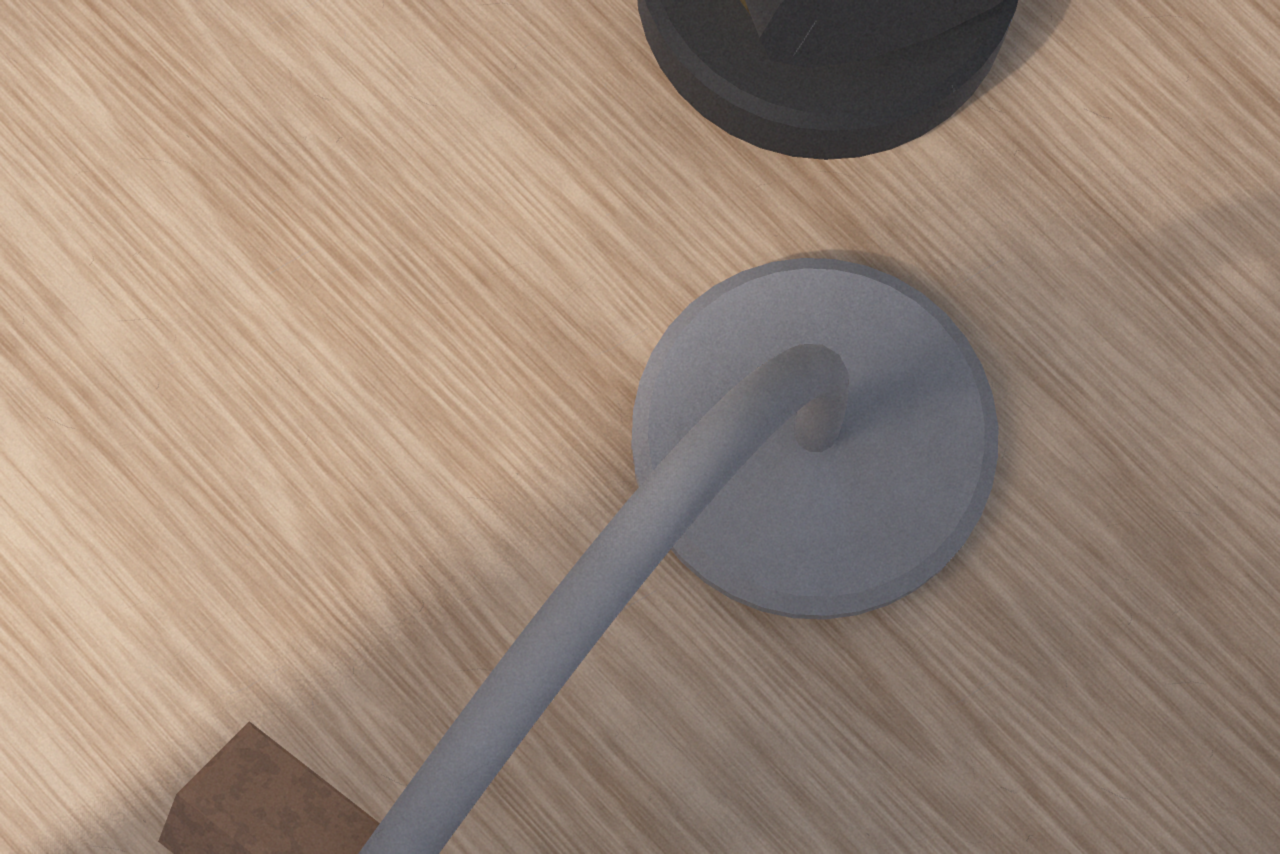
What's the distance between the spot at pixel (692, 207) and the spot at pixel (937, 379)?
[A] 16.5 centimetres [B] 9.9 centimetres
Answer: [B] 9.9 centimetres
Distance of the spot at pixel (522, 107) from the lens?
[A] 79.1 centimetres [B] 37.8 centimetres
Answer: [A] 79.1 centimetres
How far off is the spot at pixel (671, 45) from whoever took this picture?
[A] 76.3 centimetres [B] 146.6 centimetres
Answer: [A] 76.3 centimetres
Depth to the spot at pixel (942, 0), please.
[A] 145.3 centimetres [B] 70.1 centimetres
Answer: [B] 70.1 centimetres
How much distance separates the camera from the spot at pixel (692, 207)?
[A] 49.2 centimetres [B] 78.4 centimetres
Answer: [B] 78.4 centimetres
